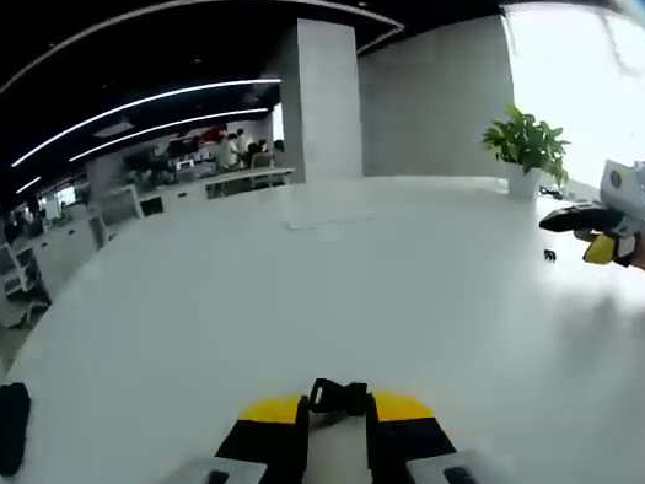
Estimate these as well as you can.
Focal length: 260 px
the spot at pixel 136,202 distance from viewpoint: 5.8 feet
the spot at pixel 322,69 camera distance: 8.2 feet
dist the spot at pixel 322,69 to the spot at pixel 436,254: 9.7 feet
